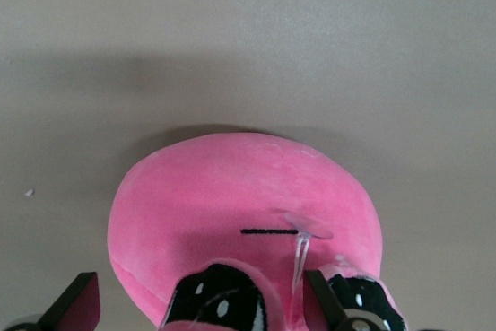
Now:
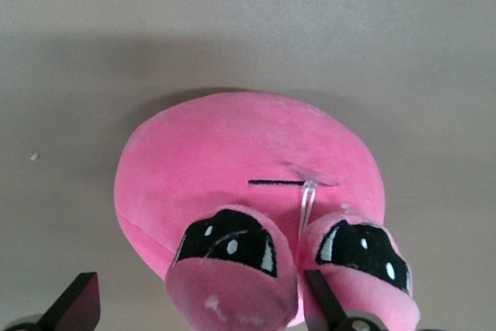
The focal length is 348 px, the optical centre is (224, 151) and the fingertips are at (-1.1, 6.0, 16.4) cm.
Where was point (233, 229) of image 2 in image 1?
[224, 287]
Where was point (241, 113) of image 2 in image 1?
[235, 157]
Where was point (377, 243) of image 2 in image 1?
[372, 299]
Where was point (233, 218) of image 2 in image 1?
[224, 274]
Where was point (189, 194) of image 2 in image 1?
[182, 243]
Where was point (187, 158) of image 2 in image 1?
[179, 205]
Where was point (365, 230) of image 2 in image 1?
[360, 285]
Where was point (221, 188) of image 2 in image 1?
[214, 238]
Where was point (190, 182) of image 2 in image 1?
[183, 231]
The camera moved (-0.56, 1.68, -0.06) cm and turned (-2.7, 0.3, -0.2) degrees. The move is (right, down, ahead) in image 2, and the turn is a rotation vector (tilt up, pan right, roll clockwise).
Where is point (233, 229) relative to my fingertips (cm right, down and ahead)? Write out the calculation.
In image 1: (224, 287)
Lens distortion: small
Without the rotation = (224, 287) rotated by (2.7, -0.3, 0.2) degrees = (222, 268)
Shift in y = 268 - 229 = 39 px
Pixels from centre = 268 - 151 = 117 px
Depth = (focal length * move down - pixels from centre * move ahead) / shift = (348 * 1.68 - 117 * (-0.06)) / 39 = (584.64 - (-7.02)) / 39 = 591.66 / 39 = 15.2 cm
Right of the camera = (x - centre x) * depth / focal length = (233 - 224) * 15.2 / 348 = 0.4 cm
Down from the camera = (y - centre y) * depth / focal length = (229 - 151) * 15.2 / 348 = 3.4 cm
From the fingertips = (right, down, depth) - fingertips = (0.4, 3.4, 15.2) - (-1.1, 6.0, 16.4) = (1.5, -2.6, -1.2) cm
If I closed now, would that point be between the fingertips? no
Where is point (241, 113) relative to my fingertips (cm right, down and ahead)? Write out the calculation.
In image 1: (235, 157)
Lens distortion: small
Without the rotation = (235, 157) rotated by (2.7, -0.3, 0.2) degrees = (233, 141)
Shift in y = 141 - 113 = 28 px
Pixels from centre = 141 - 151 = -10 px
Depth = (focal length * move down - pixels from centre * move ahead) / shift = (348 * 1.68 - (-10) * (-0.06)) / 28 = (584.64 - 0.6) / 28 = 584.04 / 28 = 20.9 cm
Right of the camera = (x - centre x) * depth / focal length = (241 - 224) * 20.9 / 348 = 1.0 cm
Down from the camera = (y - centre y) * depth / focal length = (113 - 151) * 20.9 / 348 = -2.3 cm
From the fingertips = (right, down, depth) - fingertips = (1.0, -2.3, 20.9) - (-1.1, 6.0, 16.4) = (2.1, -8.3, 4.5) cm
If I closed now, would that point be between the fingertips? no
